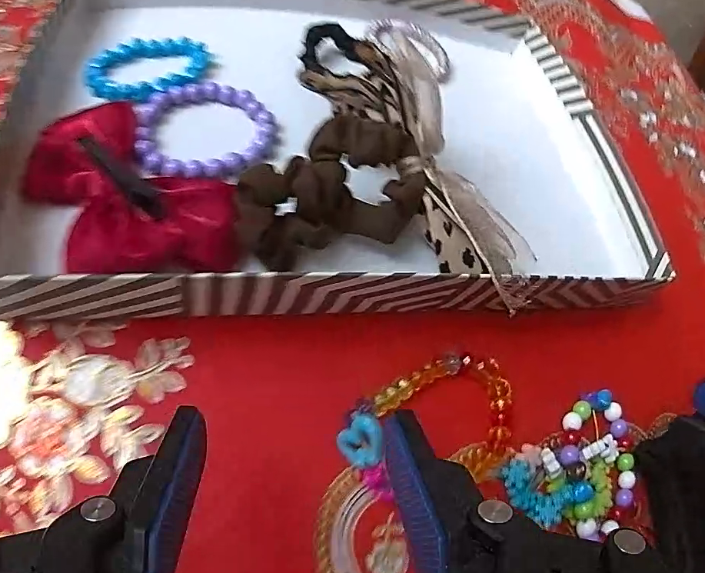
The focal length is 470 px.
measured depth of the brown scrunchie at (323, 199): 7.0 in.
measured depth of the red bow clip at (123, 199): 6.6 in.
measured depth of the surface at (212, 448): 6.2 in.
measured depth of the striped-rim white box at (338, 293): 6.6 in.
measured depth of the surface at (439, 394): 7.5 in.
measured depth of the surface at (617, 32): 16.8 in.
